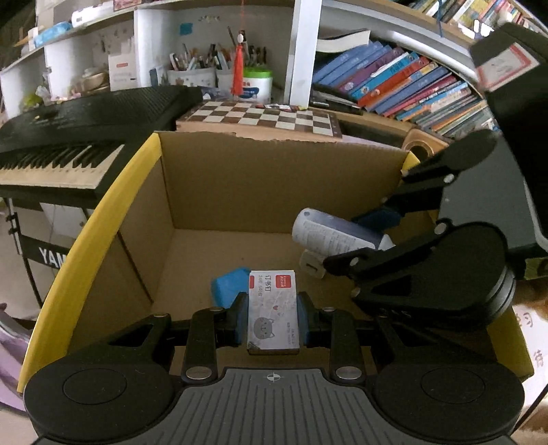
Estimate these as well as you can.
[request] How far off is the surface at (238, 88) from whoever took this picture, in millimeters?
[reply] 474 millimeters.
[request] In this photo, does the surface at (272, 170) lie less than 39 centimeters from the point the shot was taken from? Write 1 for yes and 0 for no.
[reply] 1
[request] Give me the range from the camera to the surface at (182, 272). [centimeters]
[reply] 23.2 centimeters.
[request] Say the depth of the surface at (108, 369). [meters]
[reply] 0.053 meters.
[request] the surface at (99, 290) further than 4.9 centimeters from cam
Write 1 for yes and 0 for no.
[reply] 1
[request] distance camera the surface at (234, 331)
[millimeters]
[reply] 98 millimeters.
